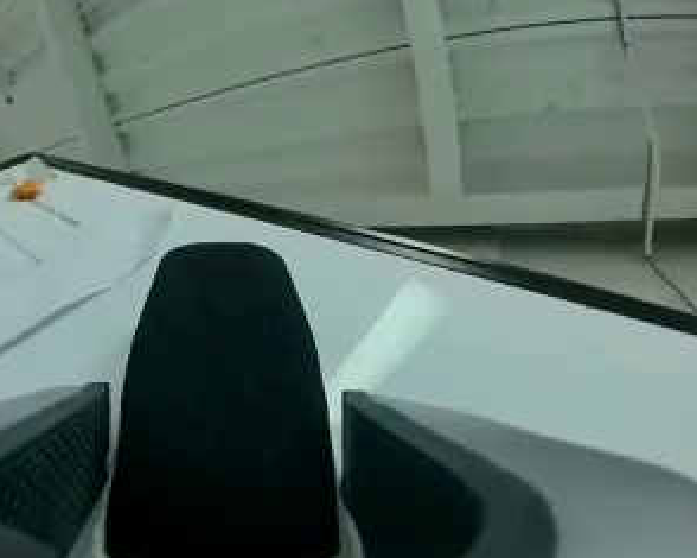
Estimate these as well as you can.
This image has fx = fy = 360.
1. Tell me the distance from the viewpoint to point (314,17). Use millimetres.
Point (314,17) sits about 1108 millimetres away.
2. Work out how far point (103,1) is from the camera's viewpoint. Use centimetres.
The camera is 114.7 centimetres from point (103,1).
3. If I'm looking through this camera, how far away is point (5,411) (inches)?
The depth is 2.4 inches.
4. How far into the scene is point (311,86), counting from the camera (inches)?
49.5 inches from the camera.
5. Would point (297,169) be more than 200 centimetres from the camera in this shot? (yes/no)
No.
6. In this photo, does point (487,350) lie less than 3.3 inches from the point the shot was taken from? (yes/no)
No.
